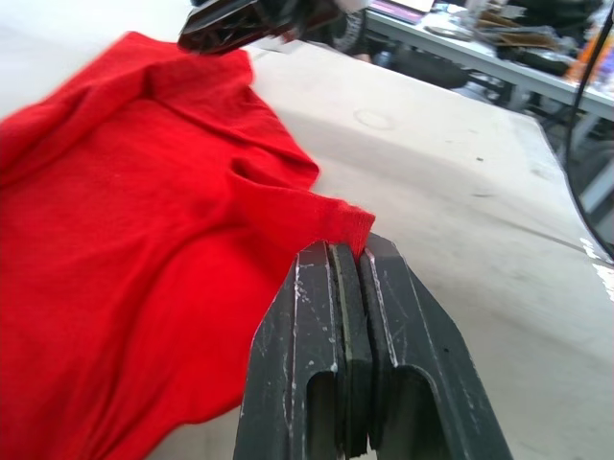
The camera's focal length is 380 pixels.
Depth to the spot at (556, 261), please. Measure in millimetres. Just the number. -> 277
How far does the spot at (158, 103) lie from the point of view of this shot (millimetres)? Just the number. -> 314
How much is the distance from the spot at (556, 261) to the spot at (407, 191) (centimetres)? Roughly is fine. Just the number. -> 12
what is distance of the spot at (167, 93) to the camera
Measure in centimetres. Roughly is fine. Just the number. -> 32
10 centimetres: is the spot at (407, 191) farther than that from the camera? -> Yes
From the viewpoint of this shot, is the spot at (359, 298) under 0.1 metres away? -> Yes
